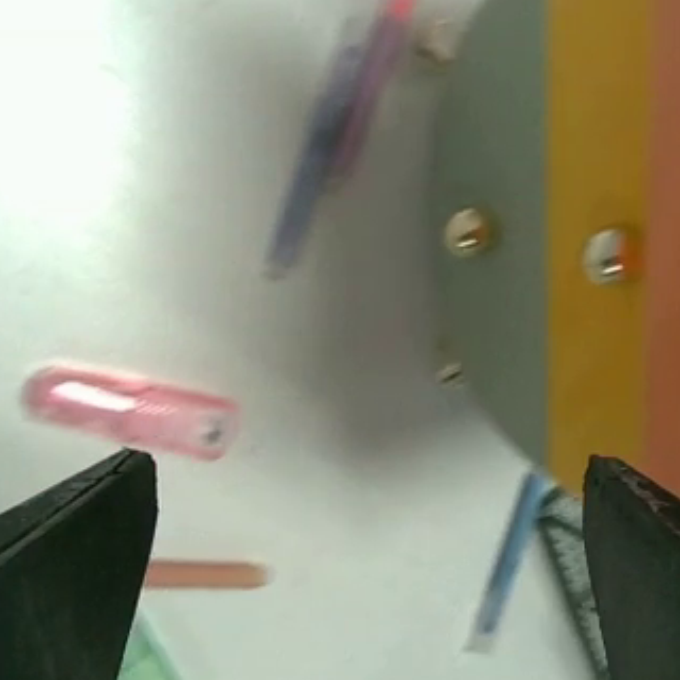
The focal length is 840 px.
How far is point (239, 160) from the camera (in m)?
0.352
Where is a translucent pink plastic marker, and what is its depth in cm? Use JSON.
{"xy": [145, 413], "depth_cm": 33.9}
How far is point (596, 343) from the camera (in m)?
0.324
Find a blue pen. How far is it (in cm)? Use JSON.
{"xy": [519, 545], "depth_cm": 51.3}
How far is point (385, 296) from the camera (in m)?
0.413
